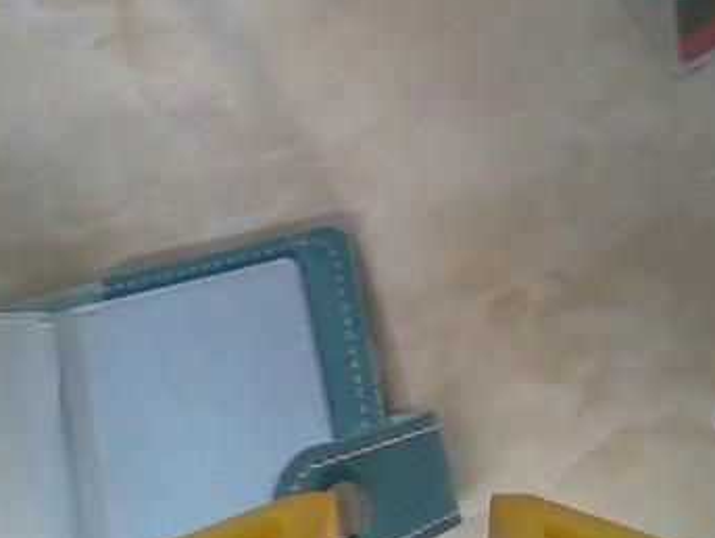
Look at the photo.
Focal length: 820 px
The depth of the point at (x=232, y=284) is seven inches.
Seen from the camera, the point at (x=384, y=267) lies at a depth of seven inches.
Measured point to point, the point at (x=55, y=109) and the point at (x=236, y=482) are four inches apart.
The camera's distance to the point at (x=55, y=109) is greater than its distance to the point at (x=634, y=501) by two inches.
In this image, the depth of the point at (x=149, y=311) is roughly seven inches.
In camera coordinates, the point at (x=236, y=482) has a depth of seven inches.
